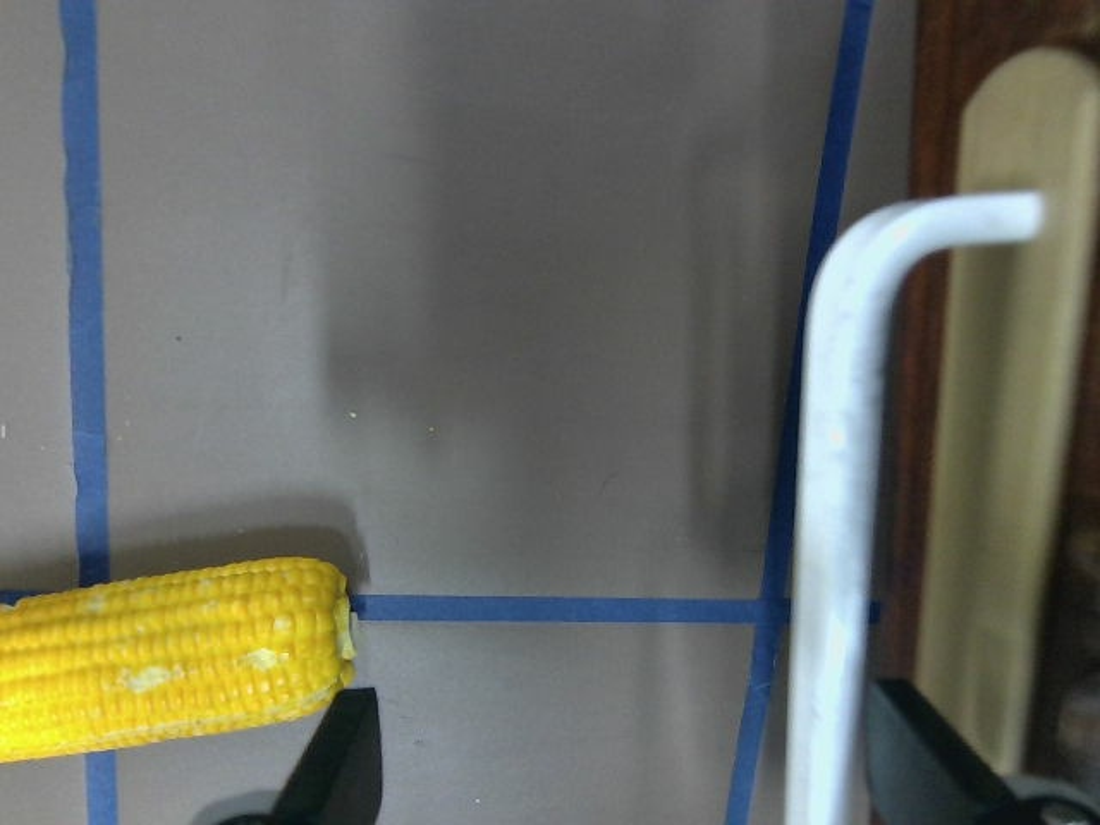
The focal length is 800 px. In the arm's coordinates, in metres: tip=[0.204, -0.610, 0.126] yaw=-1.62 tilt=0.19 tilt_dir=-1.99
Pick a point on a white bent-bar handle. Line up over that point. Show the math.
White bent-bar handle: at (861, 275)
Spot straight below the gripper: (529, 513)
Error right in the image ≈ 0.034 m
Error up in the image ≈ 0.084 m
Image right, in the arm's axes = (cos(yaw), sin(yaw)) = (cos(-1.62), sin(-1.62)) = (-0.049, -0.999)
Image up, in the arm's axes = (-sin(yaw), cos(yaw)) = (0.999, -0.049)
Move = error right × image right + error up × image up = 0.034 × (-0.049, -0.999) + 0.084 × (0.999, -0.049) = (0.082, -0.038) m
Goal = tip + move = (0.204, -0.610) + (0.082, -0.038) = (0.286, -0.648) m
Distance to move = √(0.082² + (-0.038)²) = 0.090 m
Lined up to begin with (within 0.02 m)? 0.090 ≥ 0.02, so no
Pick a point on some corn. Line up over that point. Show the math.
Corn: at (234, 645)
Spot straight below the gripper: (529, 513)
Error right in the image ≈ -0.094 m
Error up in the image ≈ -0.020 m
Image right, in the arm's axes = (cos(yaw), sin(yaw)) = (cos(-1.62), sin(-1.62)) = (-0.049, -0.999)
Image up, in the arm's axes = (-sin(yaw), cos(yaw)) = (0.999, -0.049)
Move = error right × image right + error up × image up = -0.094 × (-0.049, -0.999) + (-0.020) × (0.999, -0.049) = (-0.015, 0.095) m
Goal = tip + move = (0.204, -0.610) + (-0.015, 0.095) = (0.189, -0.515) m
Distance to move = √((-0.015)² + 0.095²) = 0.096 m
Lined up to begin with (within 0.02 m)? 0.096 ≥ 0.02, so no
